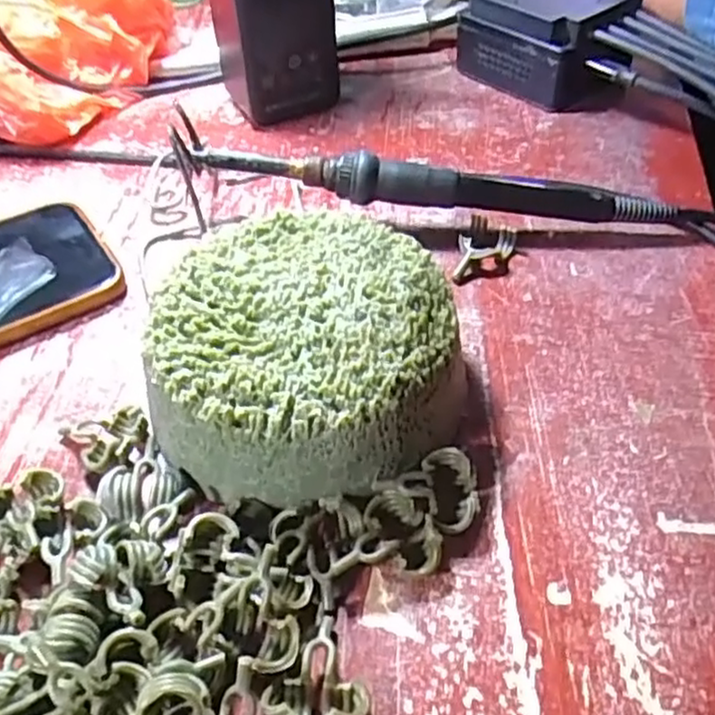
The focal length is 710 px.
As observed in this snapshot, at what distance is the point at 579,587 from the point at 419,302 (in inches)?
3.84

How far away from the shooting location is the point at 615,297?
28.9 cm

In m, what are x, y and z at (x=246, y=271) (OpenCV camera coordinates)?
(-0.037, -0.029, 0.239)

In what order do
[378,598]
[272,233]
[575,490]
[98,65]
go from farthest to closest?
[98,65], [272,233], [575,490], [378,598]

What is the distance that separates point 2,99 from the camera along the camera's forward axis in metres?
0.368

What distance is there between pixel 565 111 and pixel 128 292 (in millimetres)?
255

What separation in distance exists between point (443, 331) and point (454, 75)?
0.262 metres

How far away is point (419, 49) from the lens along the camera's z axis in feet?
1.472

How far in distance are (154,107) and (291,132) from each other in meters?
0.092

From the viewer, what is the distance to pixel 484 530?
21.9cm

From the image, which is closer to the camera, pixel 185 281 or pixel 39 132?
pixel 185 281

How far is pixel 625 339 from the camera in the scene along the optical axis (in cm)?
27.3

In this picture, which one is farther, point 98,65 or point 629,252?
point 98,65

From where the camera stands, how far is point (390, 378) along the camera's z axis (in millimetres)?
208

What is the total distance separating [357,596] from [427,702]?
3.5 cm

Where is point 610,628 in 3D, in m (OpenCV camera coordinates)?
(0.070, 0.075, 0.197)

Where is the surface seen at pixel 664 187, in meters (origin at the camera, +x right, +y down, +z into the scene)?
(0.148, -0.082, 0.342)

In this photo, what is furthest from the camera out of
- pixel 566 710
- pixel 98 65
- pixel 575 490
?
pixel 98 65

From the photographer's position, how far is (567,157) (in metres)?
0.363

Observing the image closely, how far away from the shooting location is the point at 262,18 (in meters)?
0.362

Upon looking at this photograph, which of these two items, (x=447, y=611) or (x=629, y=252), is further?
(x=629, y=252)

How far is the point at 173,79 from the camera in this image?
0.436 metres

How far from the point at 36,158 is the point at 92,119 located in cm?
4.7
